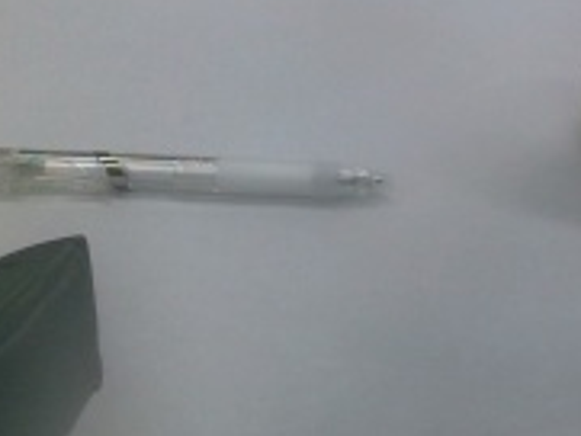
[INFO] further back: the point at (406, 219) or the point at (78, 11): the point at (78, 11)
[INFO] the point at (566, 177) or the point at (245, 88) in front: the point at (566, 177)
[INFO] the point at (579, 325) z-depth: 7 in
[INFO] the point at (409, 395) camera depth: 6 in
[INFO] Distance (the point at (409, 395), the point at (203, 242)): 3 in
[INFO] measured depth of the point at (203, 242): 8 in
